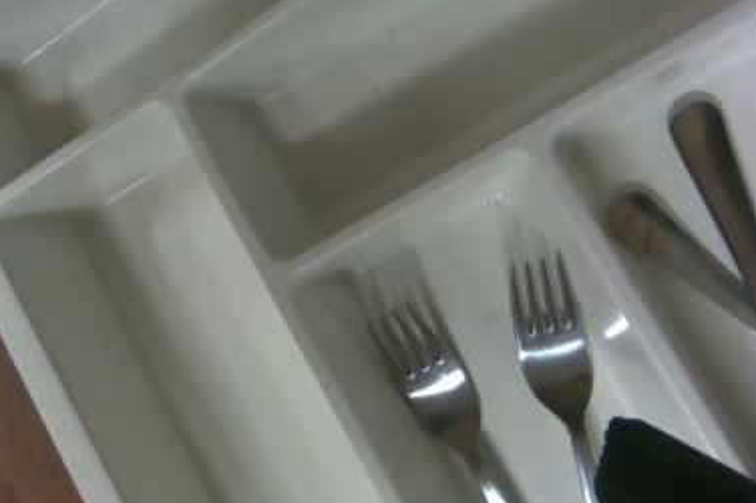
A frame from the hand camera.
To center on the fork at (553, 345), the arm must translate right.
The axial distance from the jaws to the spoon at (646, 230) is 151 millimetres.
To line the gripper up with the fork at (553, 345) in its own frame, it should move 106 millimetres to the right and 82 millimetres down.
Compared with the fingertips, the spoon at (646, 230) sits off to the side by 138 millimetres to the right.
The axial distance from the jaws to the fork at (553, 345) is 139 millimetres.
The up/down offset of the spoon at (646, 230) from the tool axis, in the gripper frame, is 38 millimetres down.
